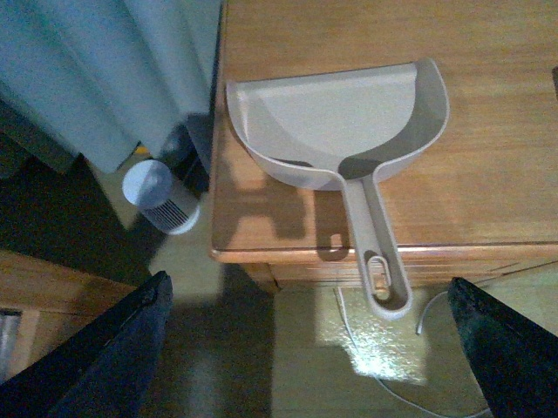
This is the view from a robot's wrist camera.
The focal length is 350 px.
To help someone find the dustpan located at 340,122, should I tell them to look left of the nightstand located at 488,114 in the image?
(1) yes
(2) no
(1)
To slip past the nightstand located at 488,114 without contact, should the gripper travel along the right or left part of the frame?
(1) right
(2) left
(2)
